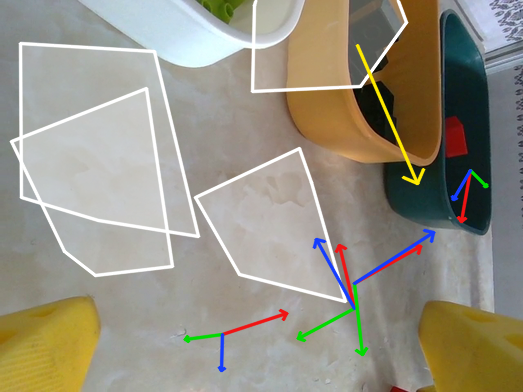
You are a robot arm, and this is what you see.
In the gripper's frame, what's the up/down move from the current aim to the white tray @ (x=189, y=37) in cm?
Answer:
Up 7.4 centimetres
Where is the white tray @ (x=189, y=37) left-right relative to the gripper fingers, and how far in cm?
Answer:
Left 3.4 centimetres
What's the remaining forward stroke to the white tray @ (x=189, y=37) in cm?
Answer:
10.4 centimetres
